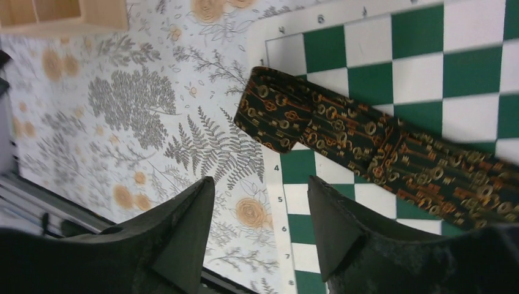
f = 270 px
How far is the wooden box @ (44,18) displaced sideways from the gripper fingers?
Options: left by 0.250 metres | right by 0.250 metres
left by 0.250 metres

Which way should I jog the tool to line it up with the chessboard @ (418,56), left or right?
Options: right | left
right

How far past the fingertips, in the pointing direction, is the wooden box?
Options: 0.227 metres | 0.341 metres
0.227 metres

